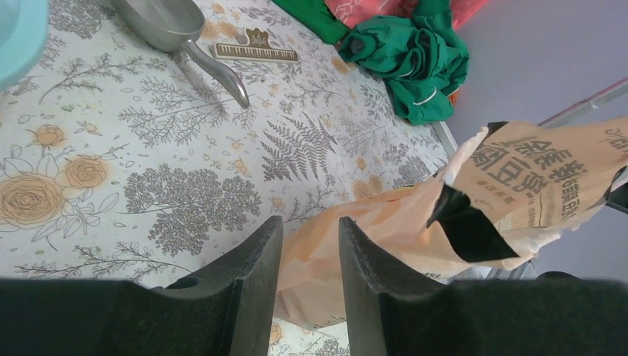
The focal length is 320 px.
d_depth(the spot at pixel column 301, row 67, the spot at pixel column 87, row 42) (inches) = 8
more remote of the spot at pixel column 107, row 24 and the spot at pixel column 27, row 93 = spot at pixel column 107, row 24
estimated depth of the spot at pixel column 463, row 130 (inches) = 30
